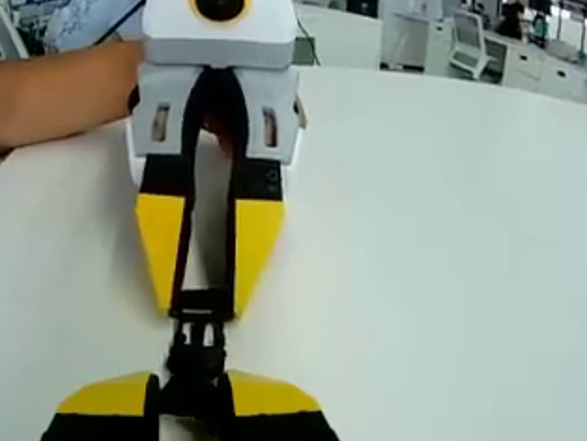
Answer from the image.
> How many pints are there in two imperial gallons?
Sixteen pints
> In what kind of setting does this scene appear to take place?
The scene appears to take place in an office or a similar workspace.
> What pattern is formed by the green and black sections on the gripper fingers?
The sections are yellow and black, not green.
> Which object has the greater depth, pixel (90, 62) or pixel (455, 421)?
pixel (90, 62)
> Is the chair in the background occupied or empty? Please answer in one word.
Empty
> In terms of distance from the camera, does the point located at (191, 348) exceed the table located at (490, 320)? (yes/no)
no
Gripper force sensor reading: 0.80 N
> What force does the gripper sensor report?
The gripper sensor reports a force of 0.80 N.
